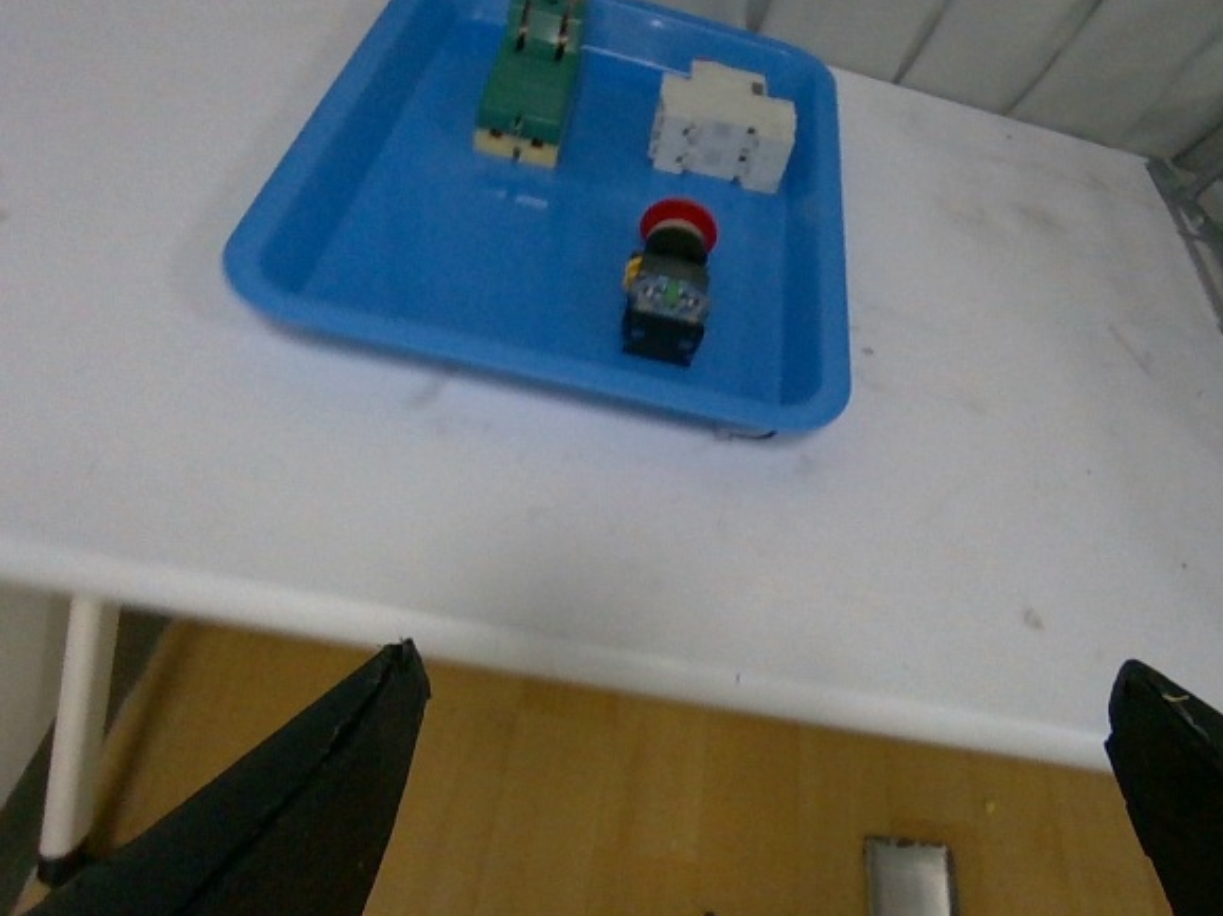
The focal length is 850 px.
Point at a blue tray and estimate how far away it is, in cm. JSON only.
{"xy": [388, 238], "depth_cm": 39.3}
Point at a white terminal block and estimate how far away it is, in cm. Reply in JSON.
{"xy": [717, 128], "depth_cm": 45.5}
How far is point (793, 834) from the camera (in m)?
1.11
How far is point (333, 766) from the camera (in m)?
0.08
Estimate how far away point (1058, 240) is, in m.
0.53
